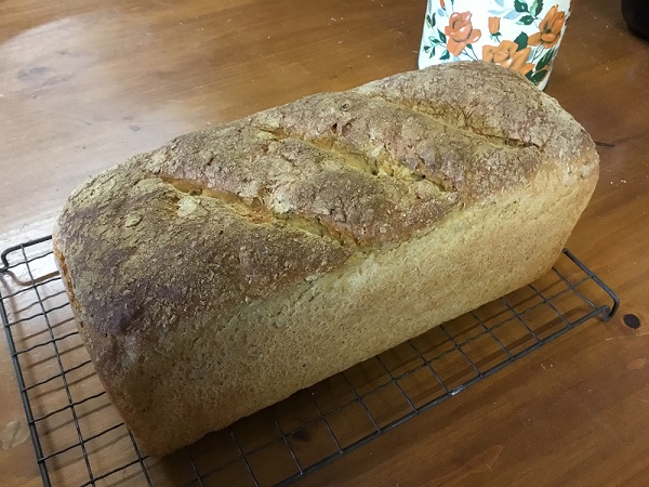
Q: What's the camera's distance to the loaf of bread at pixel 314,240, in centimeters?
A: 45.6 centimeters or so.
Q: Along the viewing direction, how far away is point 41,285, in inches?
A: Roughly 21.7 inches from the viewpoint.
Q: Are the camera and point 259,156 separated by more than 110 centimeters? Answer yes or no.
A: No
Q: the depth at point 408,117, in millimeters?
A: 503 millimeters.
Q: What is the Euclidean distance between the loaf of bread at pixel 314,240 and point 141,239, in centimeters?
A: Somewhere around 8.5 centimeters.
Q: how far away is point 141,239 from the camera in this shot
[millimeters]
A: Point 141,239 sits about 448 millimeters away.
